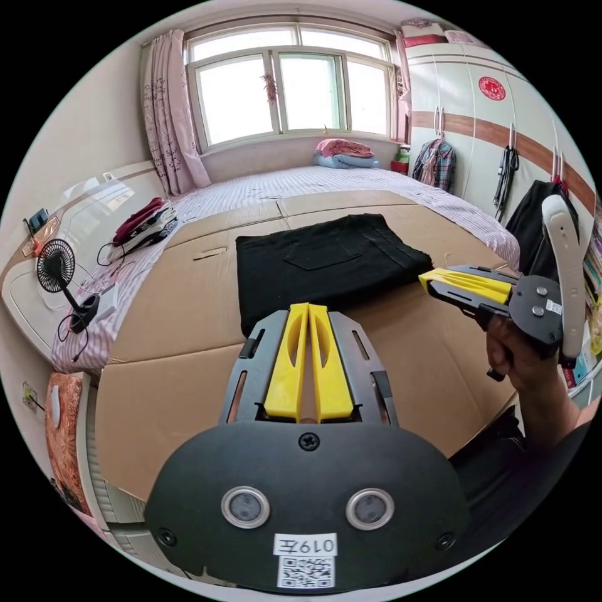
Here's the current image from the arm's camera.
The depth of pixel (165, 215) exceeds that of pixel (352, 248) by 39.4 cm.
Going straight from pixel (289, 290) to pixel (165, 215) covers 103.4 cm.
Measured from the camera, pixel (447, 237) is 49.1 cm away.
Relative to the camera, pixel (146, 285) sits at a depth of 45.1 cm.
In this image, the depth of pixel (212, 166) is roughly 170.6 cm.
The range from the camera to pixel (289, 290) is 31.3 cm.
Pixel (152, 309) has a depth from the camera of 36.9 cm.
